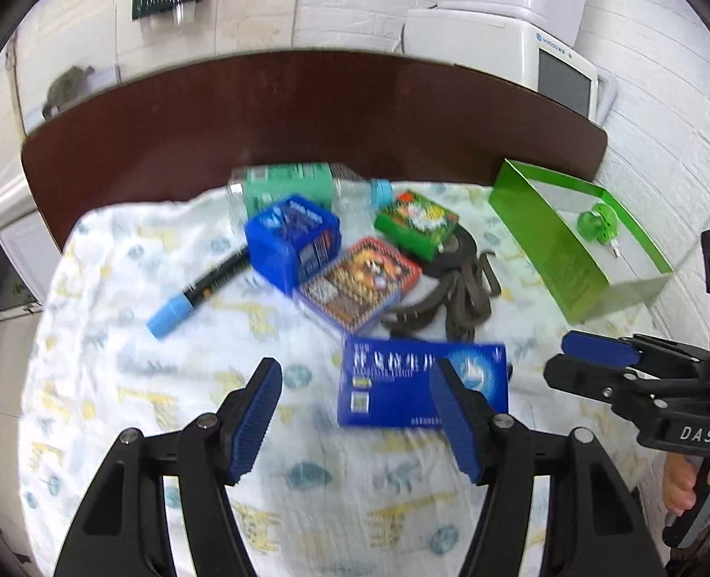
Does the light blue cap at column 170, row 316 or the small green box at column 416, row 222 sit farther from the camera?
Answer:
small green box
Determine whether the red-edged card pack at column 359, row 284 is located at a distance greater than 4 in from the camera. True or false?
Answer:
True
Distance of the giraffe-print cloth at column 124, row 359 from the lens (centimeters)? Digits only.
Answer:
16.2
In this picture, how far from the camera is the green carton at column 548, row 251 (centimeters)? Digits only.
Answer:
25.1
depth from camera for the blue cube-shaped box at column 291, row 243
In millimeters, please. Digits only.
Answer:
183
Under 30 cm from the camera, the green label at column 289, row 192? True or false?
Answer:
True
